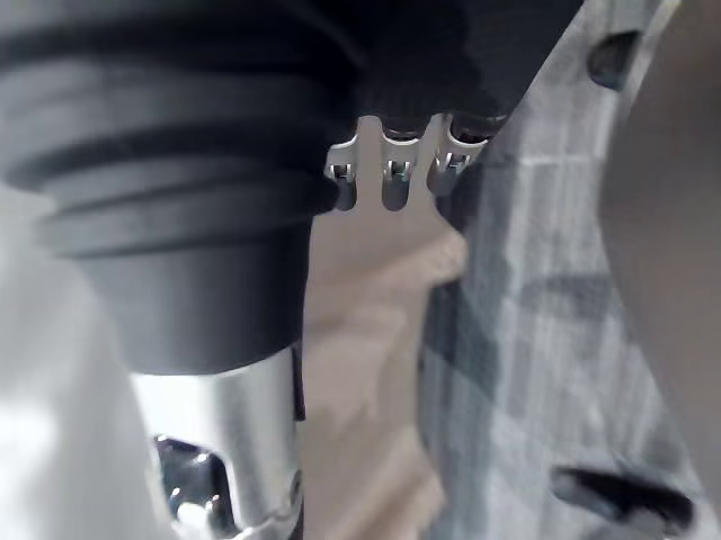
**Question:** In terms of distance to the camera, which is greater: pixel 293,412 or pixel 499,347? Tell me briefly.
**Answer:** That would be pixel 499,347.

**Question:** How much distance separates the camera from pixel 599,59? Tell me briefly.
**Answer:** Estimated at 19in.

**Question:** What's the z-distance of pixel 588,156 from the camera? Tell me briefly.
**Answer:** 20in, roughly.

**Question:** Give me the range from the camera to pixel 301,230. Tell me briefly.
**Answer:** About 2in from the camera.

**Question:** Ranking pixel 175,90 and pixel 653,519 by distance from the camera, which comes out farther? Tell me briefly.
**Answer:** Pixel 653,519 is deeper.

**Question:** How distant is pixel 499,347 from pixel 175,90? Tell me briefly.
**Answer:** 28in or so.

**Question:** Checking: how far is pixel 301,230 from pixel 653,519? Tell me briefly.
**Answer:** About 30in apart.

